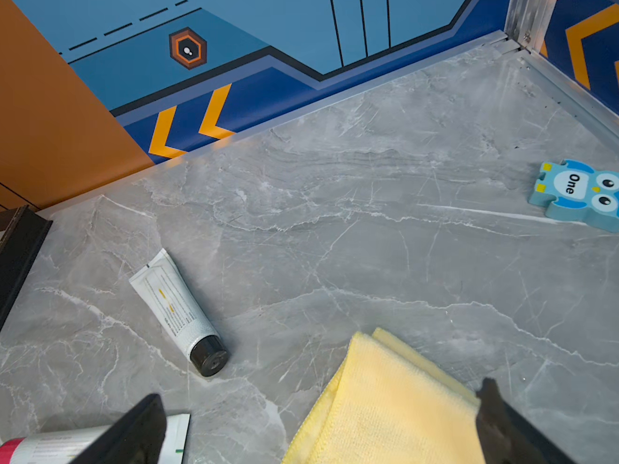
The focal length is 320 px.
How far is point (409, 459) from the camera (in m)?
0.215
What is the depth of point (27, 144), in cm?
43.8
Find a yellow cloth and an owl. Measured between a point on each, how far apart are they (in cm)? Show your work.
Yellow cloth: at (385, 455), depth: about 21.9 cm
Owl: at (586, 194), depth: about 27.9 cm
Difference in the image plane: about 25.8 cm
Depth difference = 27.9 - 21.9 = 6.0 cm
Distance = sqrt(difference in the image plane^2 + depth difference^2) = sqrt(25.8^2 + 6.0^2) = 26.5 cm
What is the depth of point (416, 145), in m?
0.379
